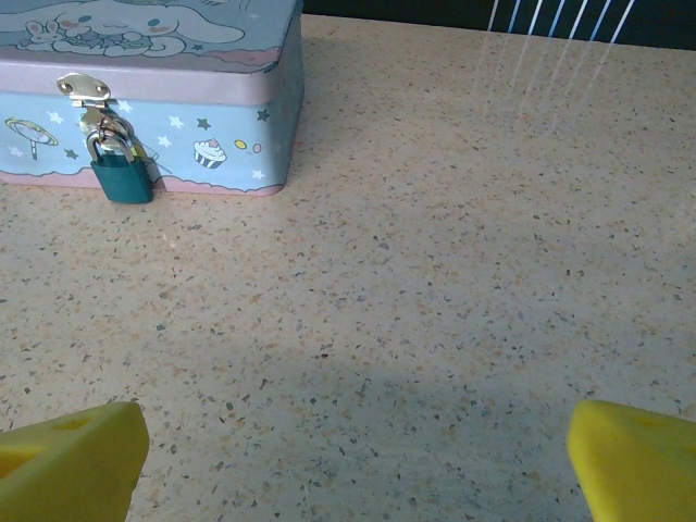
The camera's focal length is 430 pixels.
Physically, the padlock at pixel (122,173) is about 0.040 meters in length.
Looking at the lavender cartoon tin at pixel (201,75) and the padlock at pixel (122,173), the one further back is the padlock.
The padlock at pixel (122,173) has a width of 0.024 meters.
